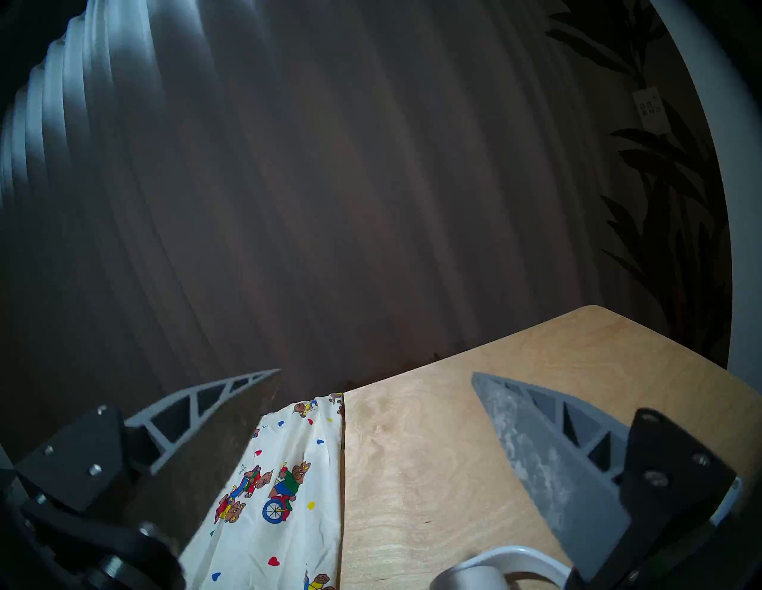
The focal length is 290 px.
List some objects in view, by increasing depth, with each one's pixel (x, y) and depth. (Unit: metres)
white patterned cloth: [275, 523]; 0.226 m
dark curtain: [329, 195]; 0.953 m

